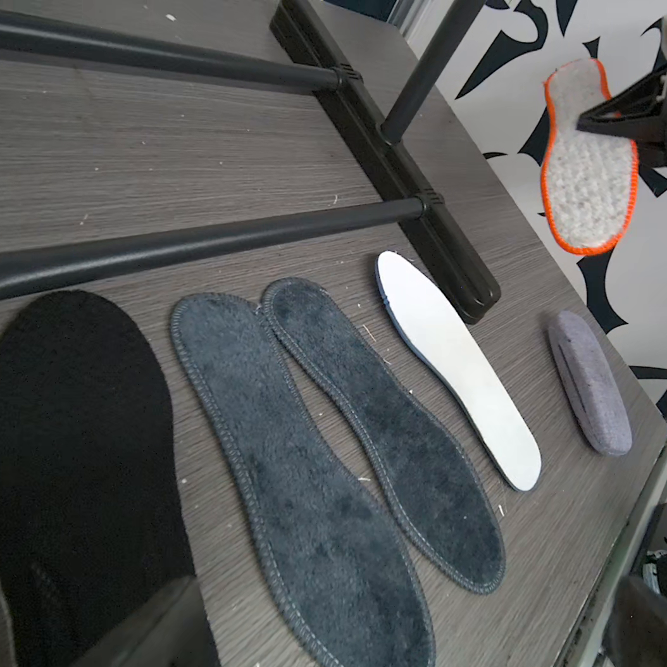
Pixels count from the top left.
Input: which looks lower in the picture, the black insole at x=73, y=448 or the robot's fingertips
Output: The robot's fingertips
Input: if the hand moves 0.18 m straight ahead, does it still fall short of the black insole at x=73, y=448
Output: No
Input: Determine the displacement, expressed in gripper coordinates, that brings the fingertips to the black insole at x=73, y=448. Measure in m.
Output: left by 0.148, down by 0.031, forward by 0.095
